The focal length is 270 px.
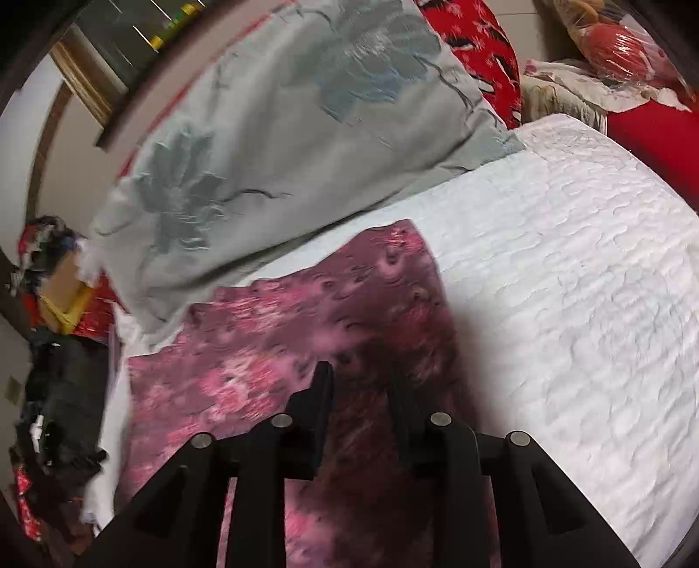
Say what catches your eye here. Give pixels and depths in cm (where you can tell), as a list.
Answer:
- embroidered flower [371,61]
- garment [305,331]: 18.1 cm

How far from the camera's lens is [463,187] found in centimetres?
22.0

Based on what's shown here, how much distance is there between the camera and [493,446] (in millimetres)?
69

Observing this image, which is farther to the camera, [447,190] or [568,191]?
[447,190]

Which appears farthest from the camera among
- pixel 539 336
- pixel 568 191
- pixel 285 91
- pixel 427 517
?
pixel 285 91

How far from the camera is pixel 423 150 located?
0.733 ft

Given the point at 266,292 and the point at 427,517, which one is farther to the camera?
the point at 266,292

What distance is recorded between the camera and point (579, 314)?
0.369ft

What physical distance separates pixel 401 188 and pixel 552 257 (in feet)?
0.53

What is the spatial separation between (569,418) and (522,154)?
9.53 inches

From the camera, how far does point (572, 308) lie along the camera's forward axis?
117 mm

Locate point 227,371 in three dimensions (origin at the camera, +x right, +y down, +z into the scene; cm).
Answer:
(-10.1, 5.8, 19.2)

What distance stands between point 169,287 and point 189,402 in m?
0.21

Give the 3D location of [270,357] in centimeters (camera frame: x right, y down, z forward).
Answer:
(-6.0, 4.2, 18.2)

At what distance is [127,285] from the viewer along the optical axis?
0.32 meters

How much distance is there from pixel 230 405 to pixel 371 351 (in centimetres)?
11.1

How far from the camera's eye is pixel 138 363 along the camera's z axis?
0.30 meters

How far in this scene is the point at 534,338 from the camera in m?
0.12
